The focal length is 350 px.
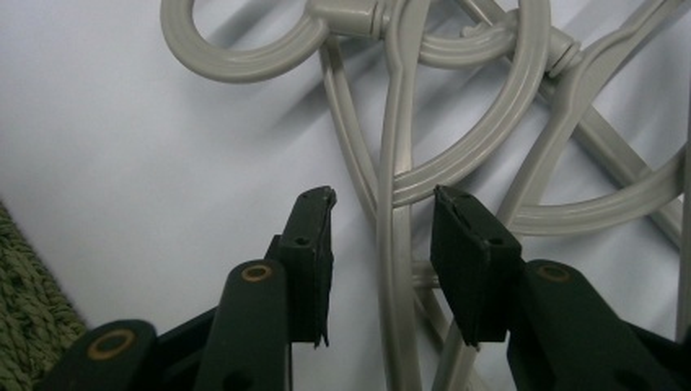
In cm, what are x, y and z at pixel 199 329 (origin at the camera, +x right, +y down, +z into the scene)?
(-2.7, 2.5, 6.6)

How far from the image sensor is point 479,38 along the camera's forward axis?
0.337 feet

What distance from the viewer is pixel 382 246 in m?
0.089

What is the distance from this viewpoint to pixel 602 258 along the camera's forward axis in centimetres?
12.9

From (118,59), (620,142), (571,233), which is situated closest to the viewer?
(571,233)

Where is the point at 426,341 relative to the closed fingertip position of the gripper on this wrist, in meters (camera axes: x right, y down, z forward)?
(0.016, 0.040, 0.001)

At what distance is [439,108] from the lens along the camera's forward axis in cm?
14.4

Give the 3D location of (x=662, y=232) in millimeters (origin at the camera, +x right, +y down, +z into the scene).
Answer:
(118, 14, 129)

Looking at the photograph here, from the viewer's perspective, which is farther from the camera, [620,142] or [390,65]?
[620,142]

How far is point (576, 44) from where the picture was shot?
0.327 ft

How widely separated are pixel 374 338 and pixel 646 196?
0.095 meters

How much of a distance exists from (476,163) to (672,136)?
10.2 centimetres

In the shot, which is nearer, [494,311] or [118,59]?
[494,311]

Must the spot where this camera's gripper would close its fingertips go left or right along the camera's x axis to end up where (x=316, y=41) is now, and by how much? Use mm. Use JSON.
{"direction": "left", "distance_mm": 18}

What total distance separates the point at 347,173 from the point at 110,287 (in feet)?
0.349

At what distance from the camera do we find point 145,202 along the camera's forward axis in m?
0.146

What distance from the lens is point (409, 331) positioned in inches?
3.42

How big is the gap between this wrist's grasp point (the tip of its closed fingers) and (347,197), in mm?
30

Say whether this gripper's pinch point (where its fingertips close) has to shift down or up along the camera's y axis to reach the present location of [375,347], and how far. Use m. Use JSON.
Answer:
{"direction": "down", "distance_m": 0.050}

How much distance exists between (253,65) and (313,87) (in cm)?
3.7

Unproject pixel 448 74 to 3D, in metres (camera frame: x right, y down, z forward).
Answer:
(0.044, -0.050, 0.146)

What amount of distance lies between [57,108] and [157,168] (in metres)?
0.058

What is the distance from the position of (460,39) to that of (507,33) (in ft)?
0.044

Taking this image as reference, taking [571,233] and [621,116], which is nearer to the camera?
[571,233]

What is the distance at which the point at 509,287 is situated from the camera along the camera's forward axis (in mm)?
71

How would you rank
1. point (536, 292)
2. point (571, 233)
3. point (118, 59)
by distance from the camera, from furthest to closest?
point (118, 59), point (571, 233), point (536, 292)

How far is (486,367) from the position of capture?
0.117m
